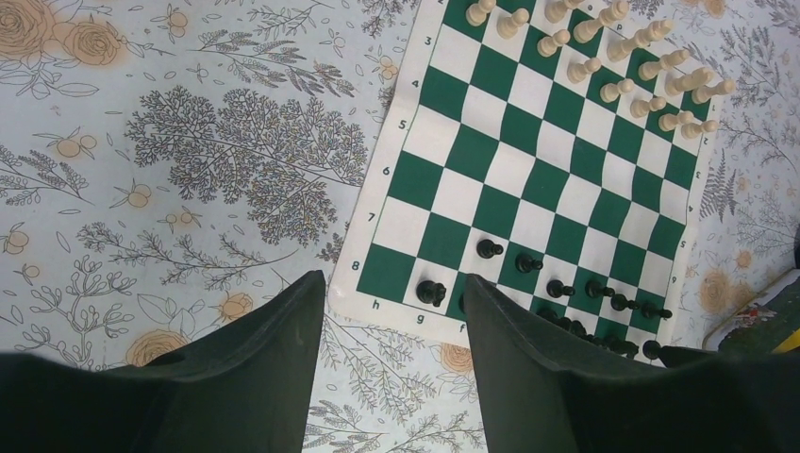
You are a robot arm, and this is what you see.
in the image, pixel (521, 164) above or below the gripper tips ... above
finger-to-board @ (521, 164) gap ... 0.230 metres
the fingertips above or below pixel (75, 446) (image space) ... above
